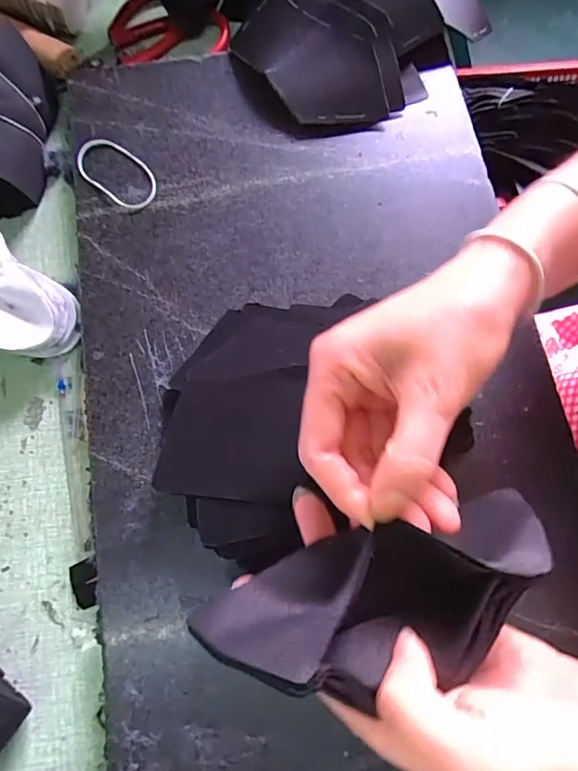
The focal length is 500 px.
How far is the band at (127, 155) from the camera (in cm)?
36.1
